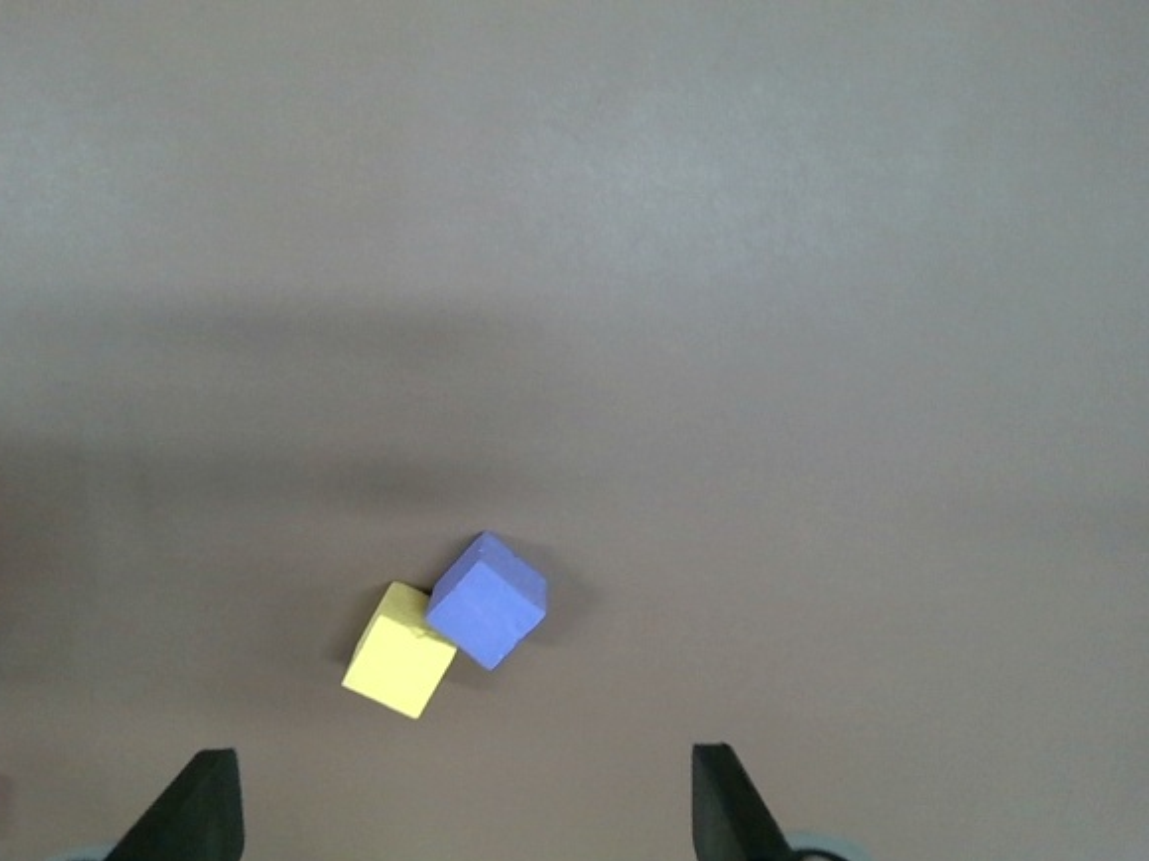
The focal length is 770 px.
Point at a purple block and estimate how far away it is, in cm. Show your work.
Pixel: (489, 600)
Edges: (453, 642), (523, 561)
Size in the image = sqrt((523 - 453)**2 + (642 - 561)**2) = 107 px
Physical size ~ 7.5 cm
Depth = focal length * physical size / size in the image = 770 * 7.5 / 107 = 54.0 cm
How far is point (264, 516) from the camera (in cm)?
56.2
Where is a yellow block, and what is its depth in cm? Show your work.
Pixel: (401, 659)
Edges: (377, 702), (424, 616)
Size in the image = sqrt((424 - 377)**2 + (702 - 616)**2) = 98 px
Physical size ~ 6.8 cm
Depth = focal length * physical size / size in the image = 770 * 6.8 / 98 = 53.4 cm
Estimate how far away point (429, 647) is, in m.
0.524
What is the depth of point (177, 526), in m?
0.566
